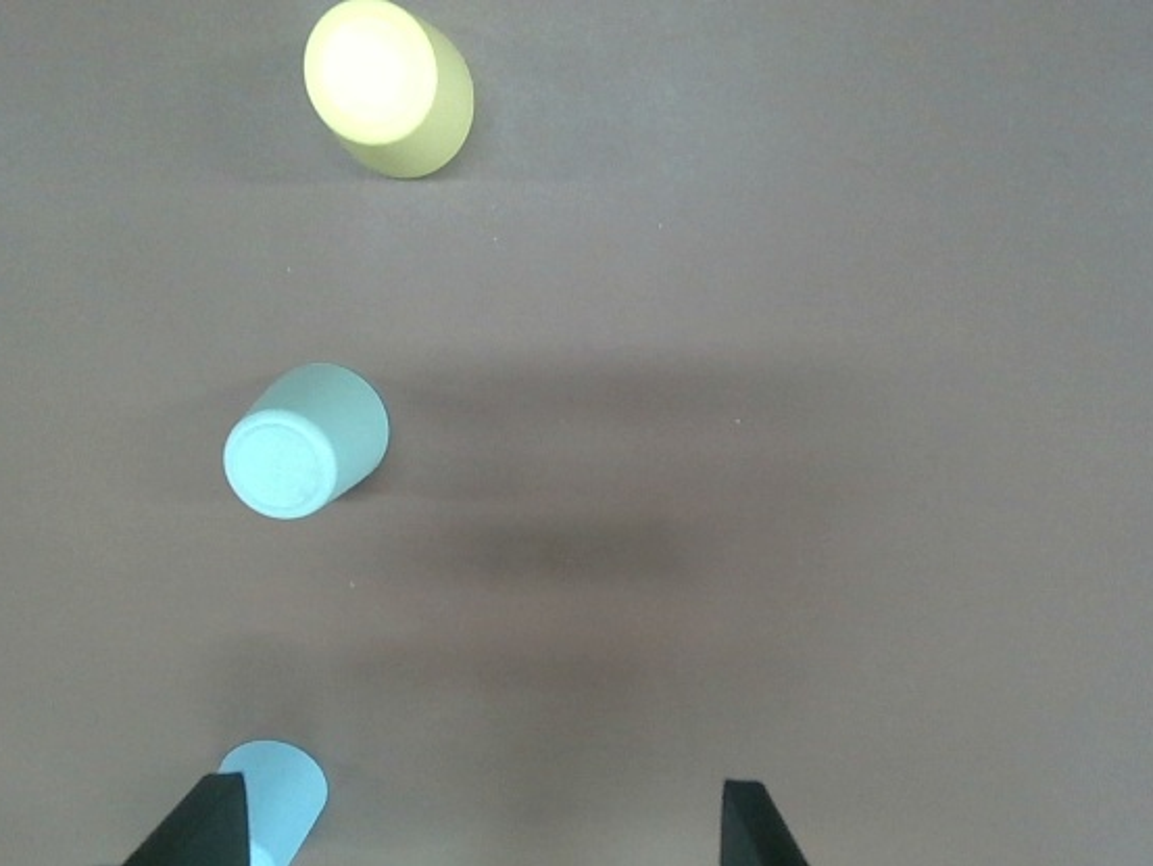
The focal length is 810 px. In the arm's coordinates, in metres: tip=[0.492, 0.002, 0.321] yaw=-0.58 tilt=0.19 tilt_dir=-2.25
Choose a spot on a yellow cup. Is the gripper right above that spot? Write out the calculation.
Yellow cup: at (388, 84)
Where the gripper would land: (530, 438)
Offset right in the image ≈ -0.054 m
Offset up in the image ≈ 0.174 m
Image right, in the arm's axes = (cos(yaw), sin(yaw)) = (cos(-0.58), sin(-0.58)) = (0.836, -0.548)
Image up, in the arm's axes = (-sin(yaw), cos(yaw)) = (0.548, 0.836)
Move = offset right · image right + offset up · image up = -0.054 · (0.836, -0.548) + 0.174 · (0.548, 0.836) = (0.050, 0.175) m
Goal = tip + move = (0.492, 0.002) + (0.050, 0.175) = (0.542, 0.177) m
Distance to move = √(0.050² + 0.175²) = 0.182 m
Lined up (within 0.02 m)? 0.182 ≥ 0.02, so no
